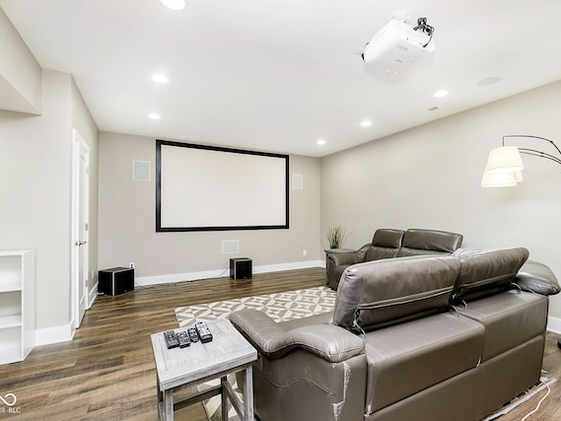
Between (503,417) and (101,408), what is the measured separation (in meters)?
2.61

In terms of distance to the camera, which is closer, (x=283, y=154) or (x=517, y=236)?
(x=517, y=236)

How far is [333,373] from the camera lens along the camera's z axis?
3.56ft

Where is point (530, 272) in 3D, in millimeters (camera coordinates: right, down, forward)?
(1903, 472, 2043)

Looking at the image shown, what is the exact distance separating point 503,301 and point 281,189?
5.02 meters

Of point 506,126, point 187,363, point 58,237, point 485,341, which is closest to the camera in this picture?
point 187,363

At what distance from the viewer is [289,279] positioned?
216 inches

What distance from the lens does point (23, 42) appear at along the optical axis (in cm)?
240

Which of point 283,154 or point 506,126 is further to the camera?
point 283,154

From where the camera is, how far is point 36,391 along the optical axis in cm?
210

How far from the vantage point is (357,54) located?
2.52m

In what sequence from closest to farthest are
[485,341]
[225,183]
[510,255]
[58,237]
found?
1. [485,341]
2. [510,255]
3. [58,237]
4. [225,183]

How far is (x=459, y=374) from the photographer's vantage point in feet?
4.70

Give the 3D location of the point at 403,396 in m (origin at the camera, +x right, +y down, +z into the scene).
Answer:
(0.56, 0.85, 1.24)

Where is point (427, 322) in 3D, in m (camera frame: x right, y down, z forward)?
(0.80, 0.61, 1.48)

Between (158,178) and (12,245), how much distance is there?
2.71m

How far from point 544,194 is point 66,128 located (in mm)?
5202

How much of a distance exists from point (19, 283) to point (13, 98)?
1635 millimetres

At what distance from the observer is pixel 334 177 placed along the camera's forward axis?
6.43m

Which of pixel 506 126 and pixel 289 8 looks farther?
pixel 506 126

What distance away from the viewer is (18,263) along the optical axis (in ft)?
8.85

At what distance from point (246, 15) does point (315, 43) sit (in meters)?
0.63

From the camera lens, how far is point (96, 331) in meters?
3.12
